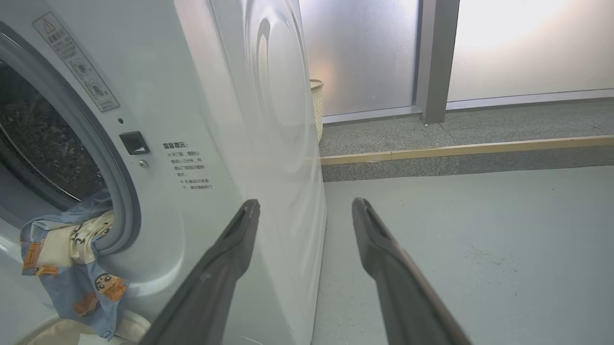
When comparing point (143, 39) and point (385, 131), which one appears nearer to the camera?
point (143, 39)

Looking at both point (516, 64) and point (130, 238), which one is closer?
point (130, 238)

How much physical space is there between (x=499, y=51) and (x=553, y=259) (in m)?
0.834

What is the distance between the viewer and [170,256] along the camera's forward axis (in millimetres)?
308

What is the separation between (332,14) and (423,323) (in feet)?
3.633

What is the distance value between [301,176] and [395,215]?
1.442 ft

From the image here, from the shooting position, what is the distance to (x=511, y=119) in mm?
920

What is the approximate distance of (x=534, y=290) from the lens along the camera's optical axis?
0.485 m

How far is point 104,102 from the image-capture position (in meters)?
0.198

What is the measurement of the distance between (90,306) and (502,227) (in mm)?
934

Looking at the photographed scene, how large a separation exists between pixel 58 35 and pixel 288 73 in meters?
0.265

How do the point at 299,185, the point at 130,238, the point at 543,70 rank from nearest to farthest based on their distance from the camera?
the point at 130,238, the point at 299,185, the point at 543,70

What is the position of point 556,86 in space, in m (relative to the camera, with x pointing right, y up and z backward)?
(1.098, 0.379, -0.972)

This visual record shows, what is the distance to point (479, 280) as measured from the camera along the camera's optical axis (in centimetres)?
52.6

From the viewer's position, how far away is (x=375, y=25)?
0.942 m

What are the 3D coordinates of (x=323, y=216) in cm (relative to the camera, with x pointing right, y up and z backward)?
(5.1, -13.0, -69.1)

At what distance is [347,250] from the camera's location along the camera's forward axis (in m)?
0.656

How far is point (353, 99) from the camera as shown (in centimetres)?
111.5

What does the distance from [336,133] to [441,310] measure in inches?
40.34

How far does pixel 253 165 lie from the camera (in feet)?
0.781

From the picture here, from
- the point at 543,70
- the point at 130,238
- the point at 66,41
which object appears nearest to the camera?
the point at 66,41

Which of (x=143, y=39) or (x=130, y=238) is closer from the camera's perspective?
(x=143, y=39)

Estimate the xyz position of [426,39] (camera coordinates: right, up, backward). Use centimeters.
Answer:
(46.5, 51.2, -89.2)
